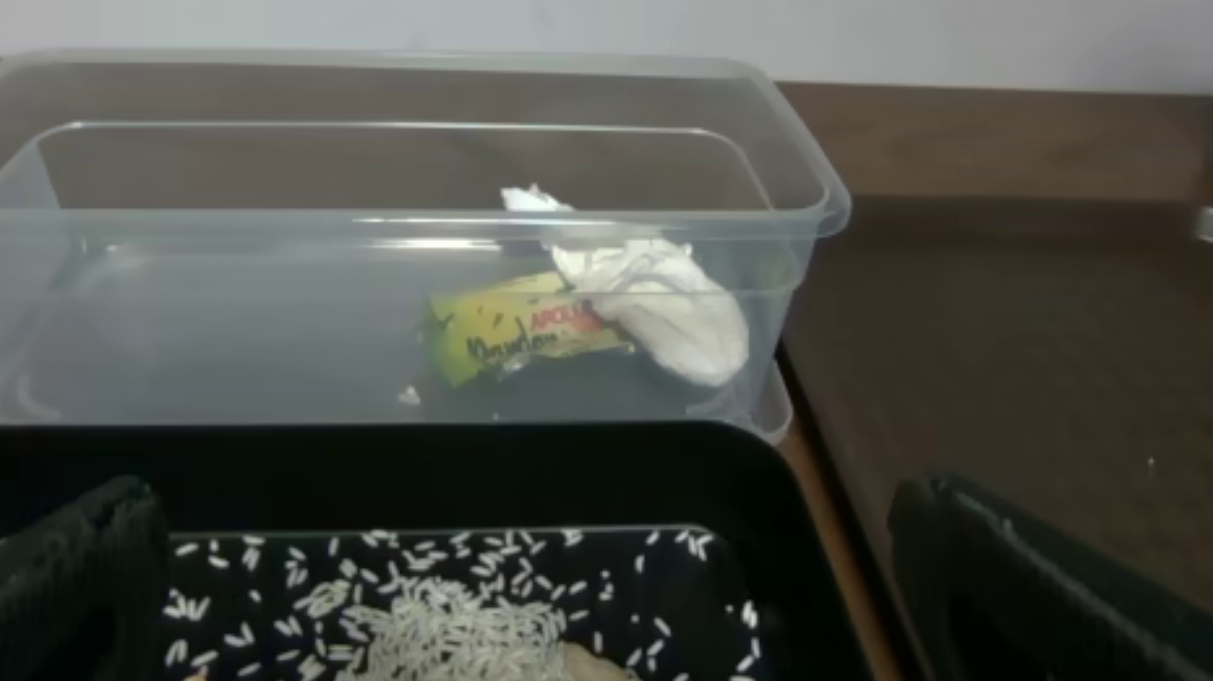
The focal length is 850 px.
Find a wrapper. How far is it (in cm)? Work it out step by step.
Location: (507, 327)
Endpoints: (428, 345), (584, 310)
Apparent span = sqrt((584 - 428)**2 + (345 - 310)**2) = 160 px
Physical span ~ 5.4 cm
Distance from the camera = focal length * physical span / apparent span = 850 * 5.4 / 160 = 28.7 cm
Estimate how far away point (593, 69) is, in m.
0.37
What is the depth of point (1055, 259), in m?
0.43
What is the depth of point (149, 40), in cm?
58.4
